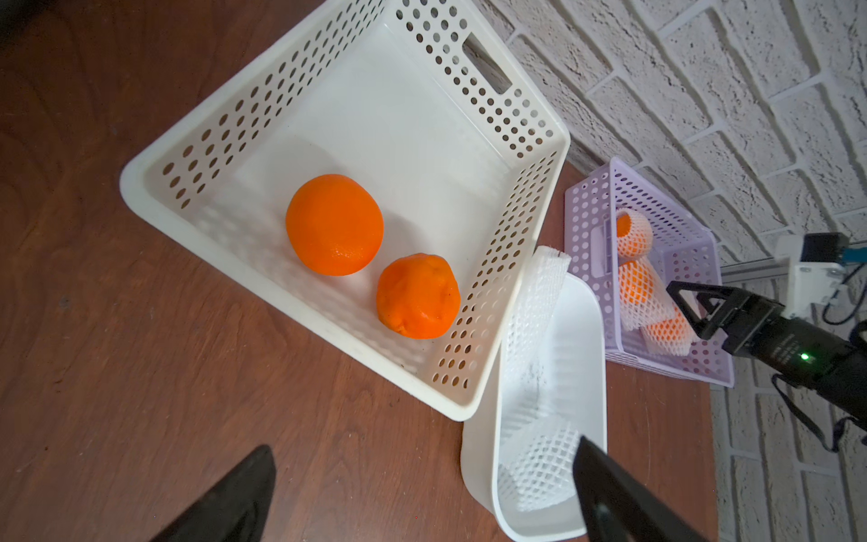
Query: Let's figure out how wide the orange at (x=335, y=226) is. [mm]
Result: 74 mm
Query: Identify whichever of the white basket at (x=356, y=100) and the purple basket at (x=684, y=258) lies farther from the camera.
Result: It's the purple basket.
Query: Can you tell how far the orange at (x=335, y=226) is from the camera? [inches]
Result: It's 9.2 in away.
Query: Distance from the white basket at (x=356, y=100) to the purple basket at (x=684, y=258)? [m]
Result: It's about 0.639 m.
